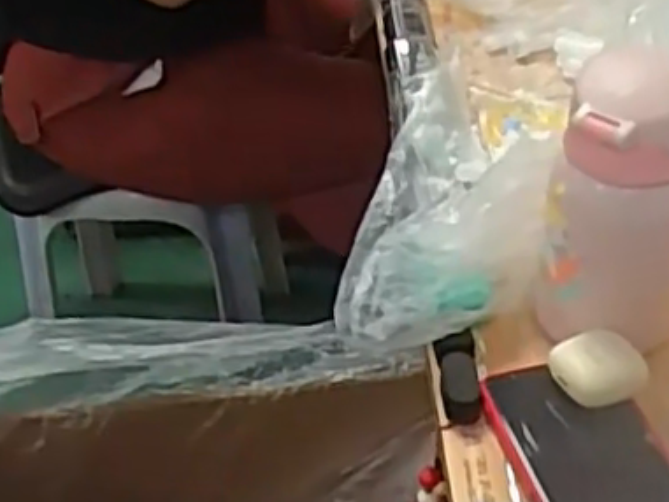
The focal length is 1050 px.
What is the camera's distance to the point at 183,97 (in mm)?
1100

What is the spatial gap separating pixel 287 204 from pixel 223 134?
10.4cm

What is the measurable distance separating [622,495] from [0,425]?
0.420m

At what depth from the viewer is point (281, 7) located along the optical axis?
115.6 cm

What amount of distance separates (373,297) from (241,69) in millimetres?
535

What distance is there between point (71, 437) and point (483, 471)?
0.341 m

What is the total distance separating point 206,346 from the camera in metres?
0.756

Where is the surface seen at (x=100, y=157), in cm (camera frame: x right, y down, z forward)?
(-25.4, -10.2, 113.5)

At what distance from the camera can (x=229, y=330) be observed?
756 mm

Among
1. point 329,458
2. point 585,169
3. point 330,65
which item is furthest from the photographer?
point 330,65

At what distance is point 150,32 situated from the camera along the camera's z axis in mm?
1038

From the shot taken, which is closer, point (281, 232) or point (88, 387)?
point (88, 387)

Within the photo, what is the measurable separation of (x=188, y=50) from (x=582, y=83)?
0.586m

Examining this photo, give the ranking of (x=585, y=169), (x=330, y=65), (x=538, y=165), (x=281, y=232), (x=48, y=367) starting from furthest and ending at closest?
(x=281, y=232) > (x=330, y=65) > (x=48, y=367) > (x=538, y=165) > (x=585, y=169)

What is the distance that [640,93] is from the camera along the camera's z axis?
0.522 m

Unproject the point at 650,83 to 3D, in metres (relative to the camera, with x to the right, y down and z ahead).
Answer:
(0.155, -0.082, 0.519)

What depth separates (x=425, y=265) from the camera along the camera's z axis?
0.601 meters

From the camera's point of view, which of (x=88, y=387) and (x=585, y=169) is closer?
(x=585, y=169)

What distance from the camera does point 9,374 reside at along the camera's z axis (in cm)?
72.1

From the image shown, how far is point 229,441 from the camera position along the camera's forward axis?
77.5 cm

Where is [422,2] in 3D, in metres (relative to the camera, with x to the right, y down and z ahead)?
(0.077, -0.217, 0.917)

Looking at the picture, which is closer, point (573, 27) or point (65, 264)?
point (573, 27)

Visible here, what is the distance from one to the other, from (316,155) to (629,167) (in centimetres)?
64.5
